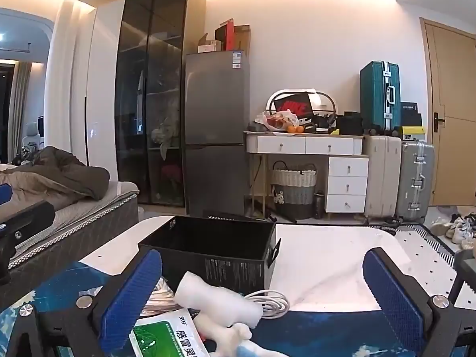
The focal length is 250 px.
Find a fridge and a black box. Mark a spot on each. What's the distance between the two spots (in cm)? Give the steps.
Fridge: at (216, 77), depth ≈ 174.3 cm
Black box: at (179, 241), depth ≈ 36.7 cm
Difference across the image ≈ 92.0 cm
Depth difference = 174.3 - 36.7 = 137.6 cm
Total distance = √(difference across the image² + depth difference²) = √(92.0² + 137.6²) = 165.5 cm
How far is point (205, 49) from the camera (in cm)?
176.5
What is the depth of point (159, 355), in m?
0.16
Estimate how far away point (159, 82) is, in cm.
186.8
